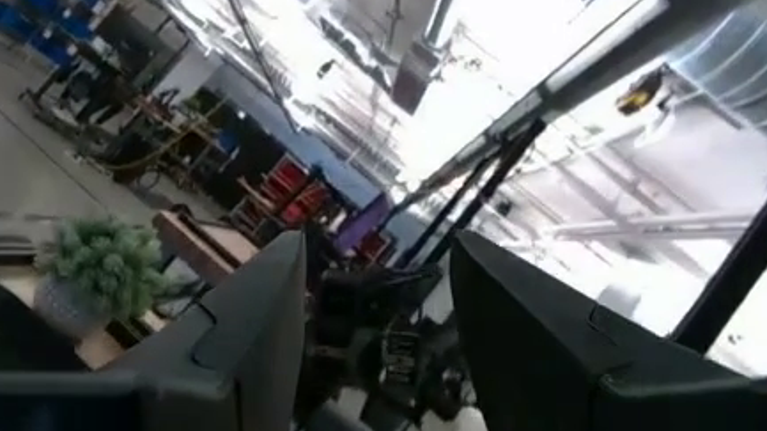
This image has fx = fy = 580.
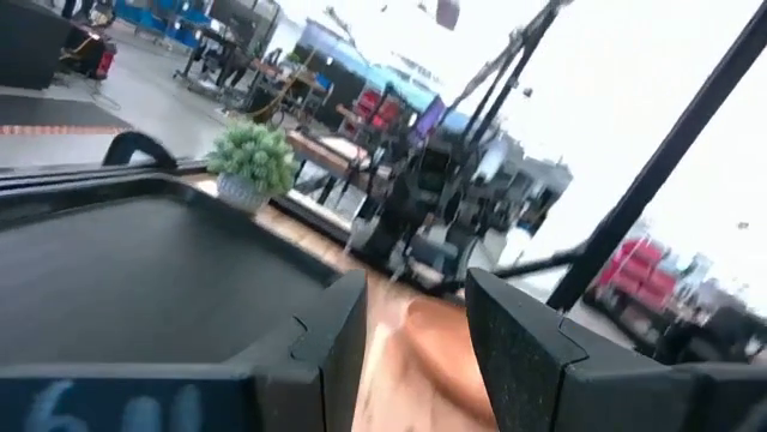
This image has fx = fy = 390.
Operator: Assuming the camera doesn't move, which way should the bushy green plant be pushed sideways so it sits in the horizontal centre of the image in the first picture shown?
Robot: right
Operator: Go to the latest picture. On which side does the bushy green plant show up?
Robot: left
